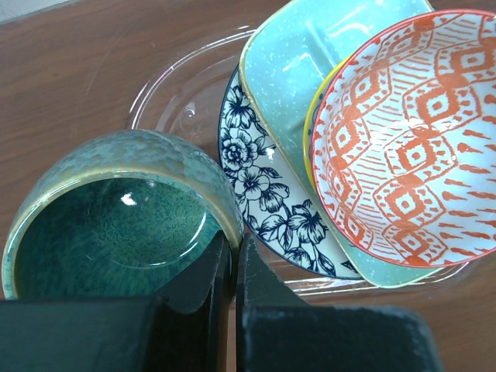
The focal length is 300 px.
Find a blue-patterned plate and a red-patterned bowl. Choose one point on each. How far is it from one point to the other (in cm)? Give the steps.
Blue-patterned plate: at (280, 213), depth ≈ 24.5 cm
Red-patterned bowl: at (404, 141), depth ≈ 18.4 cm
Gap in the image plane ≈ 8.6 cm
Depth gap = 24.5 − 18.4 = 6.1 cm
Total distance = √(gap in the image plane² + depth gap²) = √(8.6² + 6.1²) = 10.5 cm
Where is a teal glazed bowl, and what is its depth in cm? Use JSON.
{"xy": [132, 207], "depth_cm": 15.8}
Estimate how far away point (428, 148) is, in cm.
18.3
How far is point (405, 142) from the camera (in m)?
0.184
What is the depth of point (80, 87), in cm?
28.9
